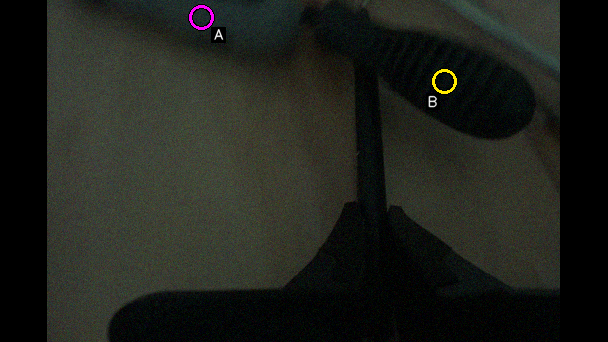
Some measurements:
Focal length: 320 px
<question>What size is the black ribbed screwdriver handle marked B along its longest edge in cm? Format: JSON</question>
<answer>{"result_cm": 8.4}</answer>
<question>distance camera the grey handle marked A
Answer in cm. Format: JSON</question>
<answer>{"result_cm": 11.1}</answer>
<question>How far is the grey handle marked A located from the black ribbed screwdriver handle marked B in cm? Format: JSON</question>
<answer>{"result_cm": 8.6}</answer>
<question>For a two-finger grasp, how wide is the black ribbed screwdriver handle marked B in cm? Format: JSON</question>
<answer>{"result_cm": 2.2}</answer>
